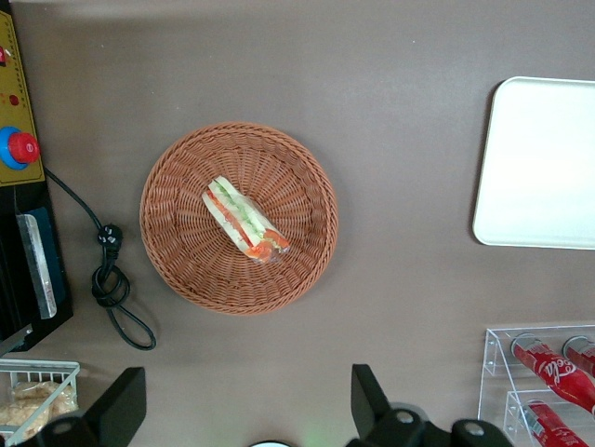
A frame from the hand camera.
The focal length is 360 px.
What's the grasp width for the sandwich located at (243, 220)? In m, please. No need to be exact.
0.06 metres.
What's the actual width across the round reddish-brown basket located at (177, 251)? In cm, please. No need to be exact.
29 centimetres.
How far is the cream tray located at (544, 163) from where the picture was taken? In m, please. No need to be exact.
0.58 metres.
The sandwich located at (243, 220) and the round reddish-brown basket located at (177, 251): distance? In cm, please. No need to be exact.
15 centimetres.
